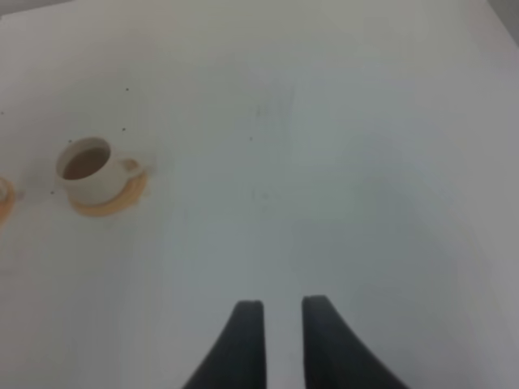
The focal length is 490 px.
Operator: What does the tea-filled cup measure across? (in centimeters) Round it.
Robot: Approximately 6cm.
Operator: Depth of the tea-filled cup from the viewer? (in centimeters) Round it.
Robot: Approximately 47cm.
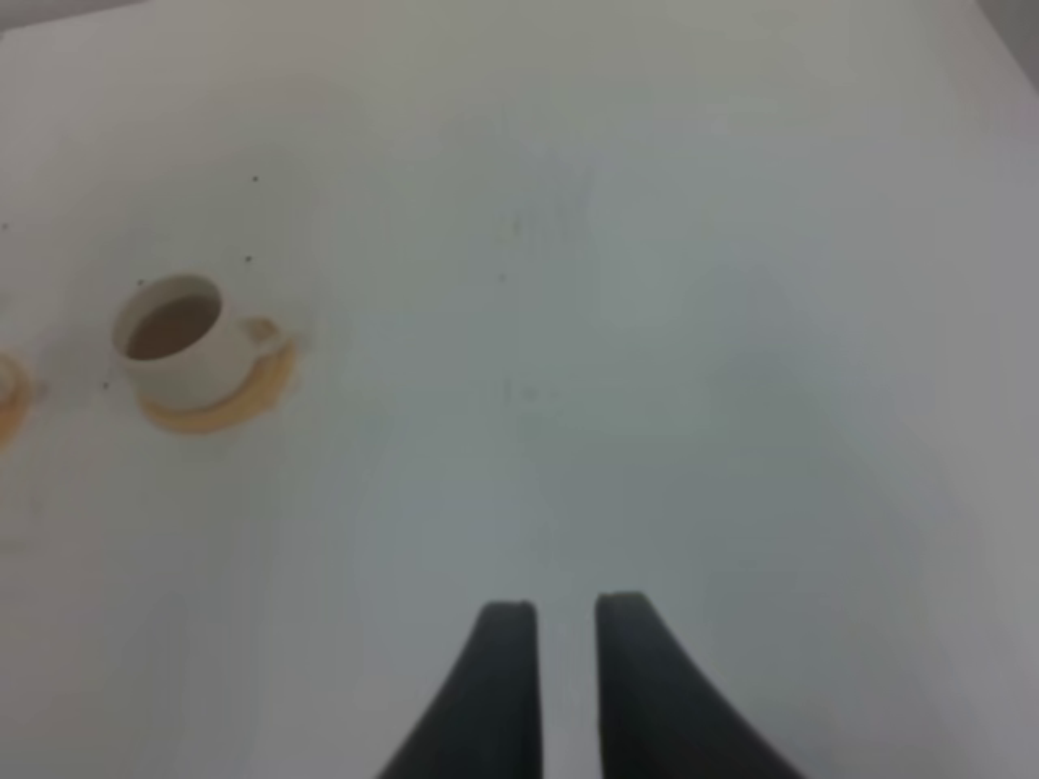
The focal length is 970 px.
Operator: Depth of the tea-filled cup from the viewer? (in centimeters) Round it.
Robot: Approximately 47cm.
